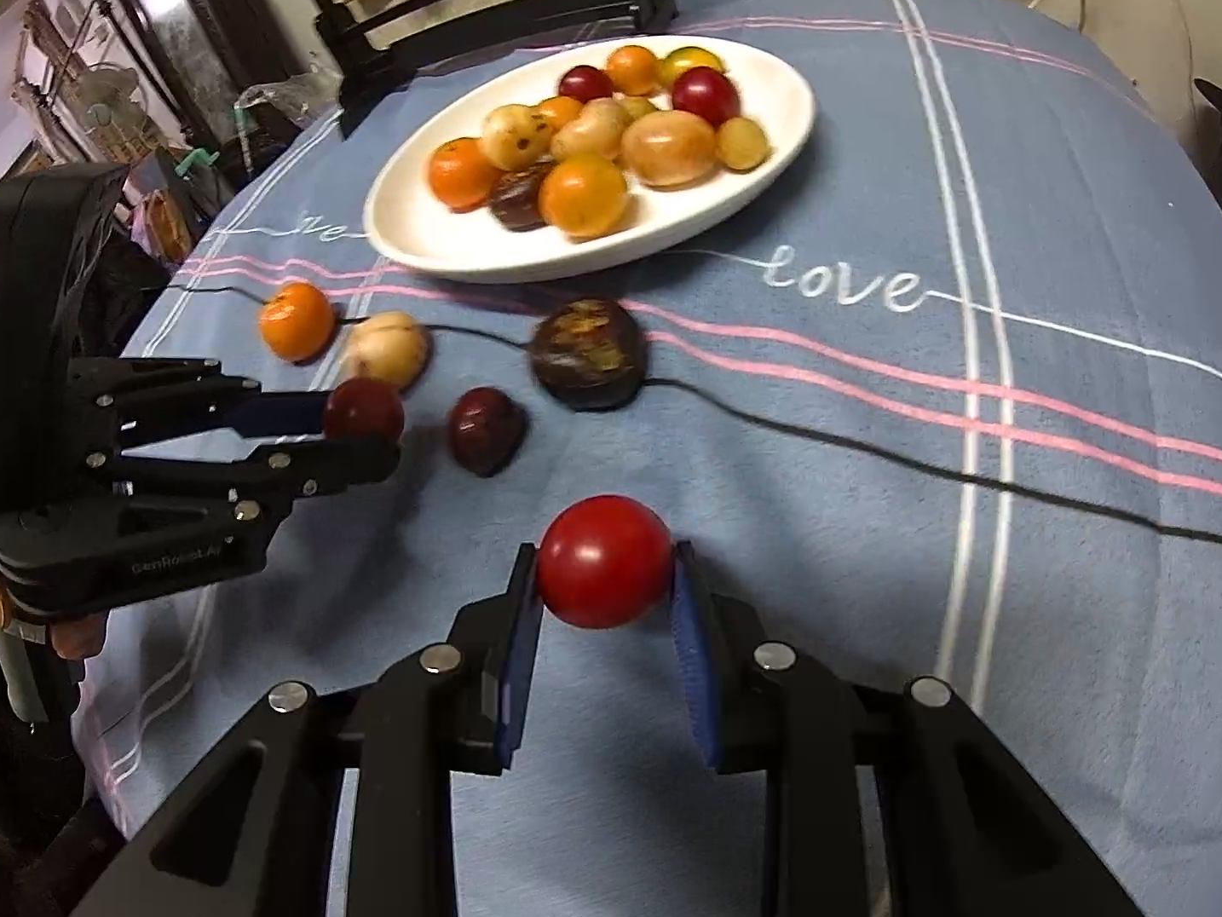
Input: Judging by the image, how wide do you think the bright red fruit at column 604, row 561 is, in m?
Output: 0.029m.
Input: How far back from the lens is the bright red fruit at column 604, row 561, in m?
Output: 0.105m.
